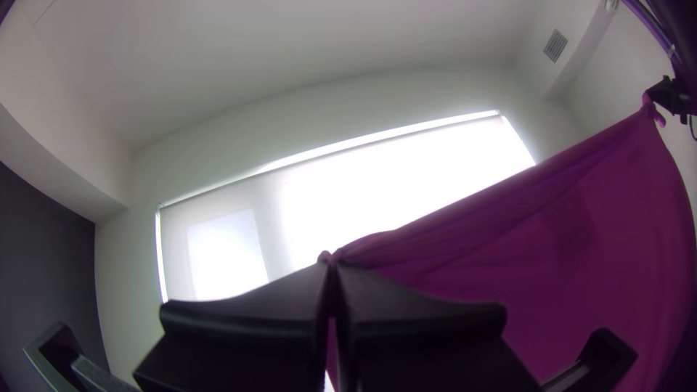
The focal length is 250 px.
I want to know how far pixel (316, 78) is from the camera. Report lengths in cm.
114.7 cm
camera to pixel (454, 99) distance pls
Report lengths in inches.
45.8 in
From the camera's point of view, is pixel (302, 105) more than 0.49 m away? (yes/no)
Yes
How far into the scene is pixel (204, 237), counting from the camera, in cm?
96.9 cm
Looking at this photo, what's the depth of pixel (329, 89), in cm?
122.0 cm
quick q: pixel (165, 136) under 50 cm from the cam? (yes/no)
No
